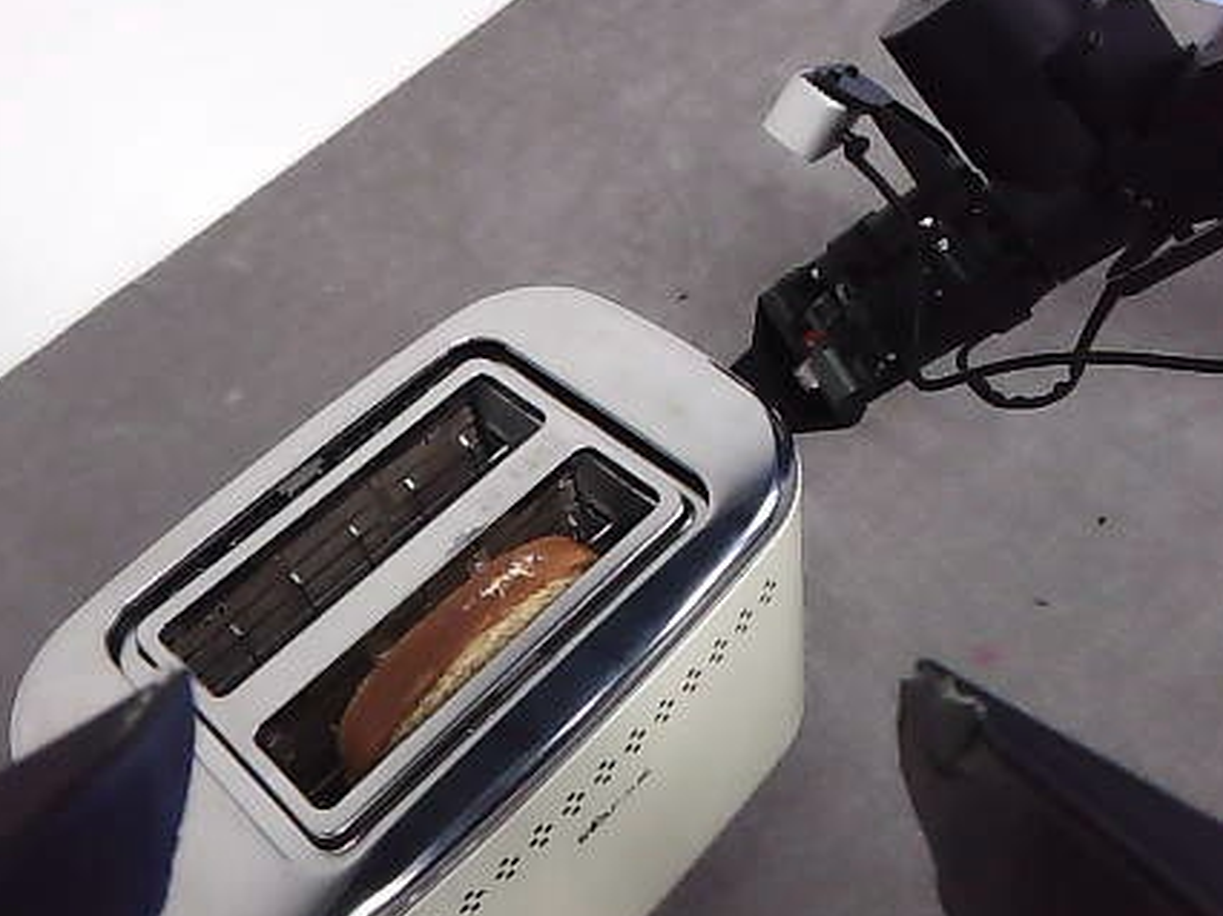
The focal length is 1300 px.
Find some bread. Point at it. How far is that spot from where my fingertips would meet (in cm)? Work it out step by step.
Where the fingertips would meet: at (549, 709), depth: about 13.3 cm
Bread: at (512, 587), depth: about 40.2 cm
Ahead = object depth - fingertip depth = 40.2 - 13.3 = 26.9 cm
Right of the fingertips: about -1.1 cm
Down from the fingertips: about 1.7 cm
Distance = sqrt(ahead^2 + right^2 + down^2) = sqrt(26.9^2 + (-1.1)^2 + 1.7^2) = 27.0 cm
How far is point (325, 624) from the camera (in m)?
0.402
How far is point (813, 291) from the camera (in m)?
0.551
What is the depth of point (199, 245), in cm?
80.9
